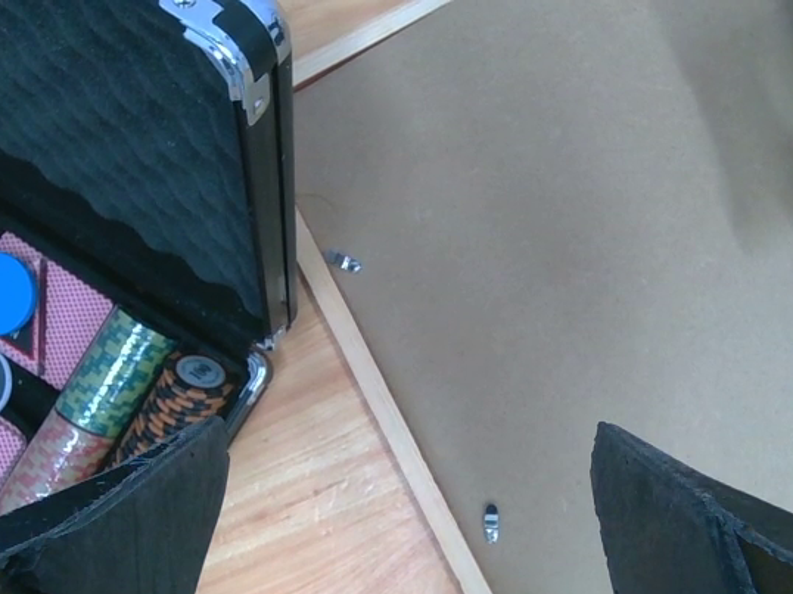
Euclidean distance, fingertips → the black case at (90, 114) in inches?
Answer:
8.6 in away.
